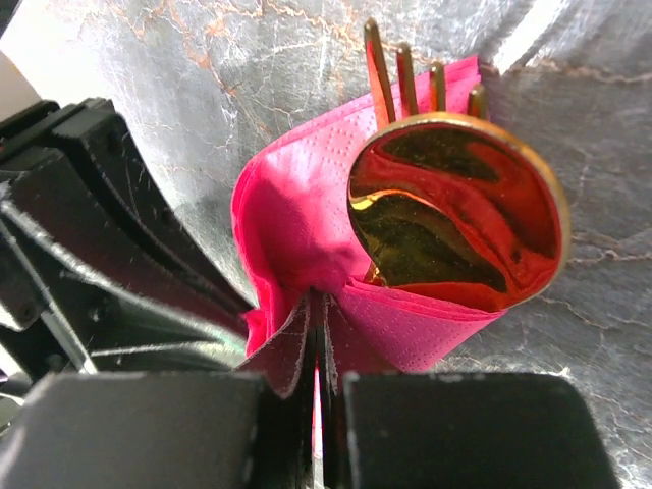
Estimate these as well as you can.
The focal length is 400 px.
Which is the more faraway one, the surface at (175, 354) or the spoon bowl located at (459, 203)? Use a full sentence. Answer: Of the two, the surface at (175, 354) and the spoon bowl located at (459, 203), the farther is the surface at (175, 354).
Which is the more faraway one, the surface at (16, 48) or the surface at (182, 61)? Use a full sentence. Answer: Of the two, the surface at (16, 48) and the surface at (182, 61), the farther is the surface at (16, 48).
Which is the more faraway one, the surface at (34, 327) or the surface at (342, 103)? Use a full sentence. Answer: Of the two, the surface at (34, 327) and the surface at (342, 103), the farther is the surface at (34, 327).
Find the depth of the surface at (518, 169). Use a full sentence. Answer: The distance from the camera to the surface at (518, 169) is 0.071 meters.
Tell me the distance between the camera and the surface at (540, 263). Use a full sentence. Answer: By my estimate, the surface at (540, 263) is 0.078 meters from the camera.
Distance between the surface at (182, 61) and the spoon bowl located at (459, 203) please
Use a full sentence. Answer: From the surface at (182, 61) to the spoon bowl located at (459, 203) it is 0.123 meters.
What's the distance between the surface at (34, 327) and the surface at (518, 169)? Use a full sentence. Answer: The estimated distance from the surface at (518, 169) to the surface at (34, 327) is 0.164 meters.
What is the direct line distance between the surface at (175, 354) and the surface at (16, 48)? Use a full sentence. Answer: The direct distance between the surface at (175, 354) and the surface at (16, 48) works out to 0.342 meters.
